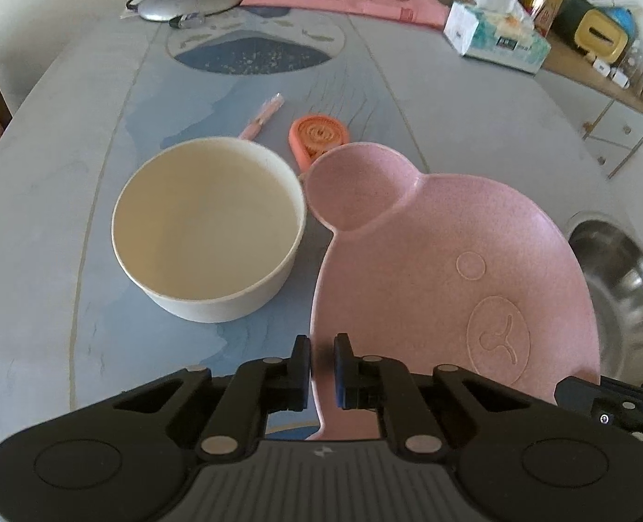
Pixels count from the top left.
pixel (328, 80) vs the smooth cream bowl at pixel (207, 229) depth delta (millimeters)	118
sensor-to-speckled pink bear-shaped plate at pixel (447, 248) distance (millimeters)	183
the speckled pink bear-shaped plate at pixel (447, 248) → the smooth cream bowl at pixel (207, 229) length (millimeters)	153
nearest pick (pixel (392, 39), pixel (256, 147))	pixel (256, 147)
